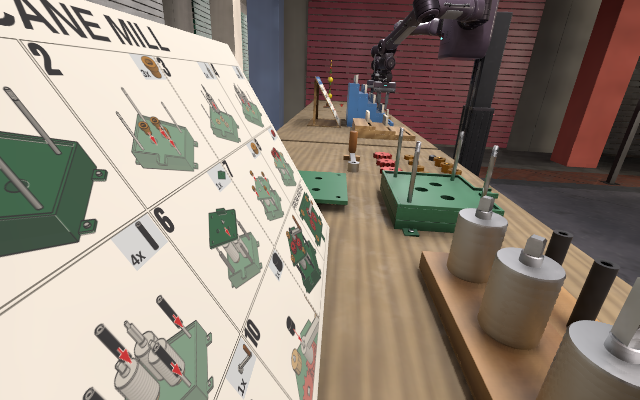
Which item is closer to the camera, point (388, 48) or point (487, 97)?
point (388, 48)

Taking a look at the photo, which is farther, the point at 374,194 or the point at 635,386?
the point at 374,194

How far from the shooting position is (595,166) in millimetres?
4438

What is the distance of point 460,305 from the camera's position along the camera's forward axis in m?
0.306

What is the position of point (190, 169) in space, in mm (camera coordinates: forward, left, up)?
(206, 87, 20)

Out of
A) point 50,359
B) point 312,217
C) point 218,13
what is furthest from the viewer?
point 218,13

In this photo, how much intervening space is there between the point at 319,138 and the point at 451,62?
15.176 feet

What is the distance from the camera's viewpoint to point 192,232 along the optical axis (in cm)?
18.1

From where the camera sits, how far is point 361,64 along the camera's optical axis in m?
4.993

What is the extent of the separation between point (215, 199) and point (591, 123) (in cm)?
562.0

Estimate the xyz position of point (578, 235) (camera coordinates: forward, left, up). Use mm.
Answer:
(2361, -1976, -271)

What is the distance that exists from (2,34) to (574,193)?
4.288 meters

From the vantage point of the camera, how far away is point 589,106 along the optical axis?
415.5cm

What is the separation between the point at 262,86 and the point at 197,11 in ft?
9.187

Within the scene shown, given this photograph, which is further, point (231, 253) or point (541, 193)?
point (541, 193)

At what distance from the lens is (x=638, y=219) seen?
8.910ft

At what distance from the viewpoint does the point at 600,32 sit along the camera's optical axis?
402.0cm

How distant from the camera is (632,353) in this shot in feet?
0.532

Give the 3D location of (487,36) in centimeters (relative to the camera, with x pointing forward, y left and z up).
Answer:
(147.4, -79.9, 78.0)

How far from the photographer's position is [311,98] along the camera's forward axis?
5.231 m

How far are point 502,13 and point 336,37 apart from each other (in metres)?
3.808

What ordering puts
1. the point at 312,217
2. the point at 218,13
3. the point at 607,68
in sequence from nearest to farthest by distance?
the point at 312,217 → the point at 607,68 → the point at 218,13

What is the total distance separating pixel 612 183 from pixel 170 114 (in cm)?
505.6
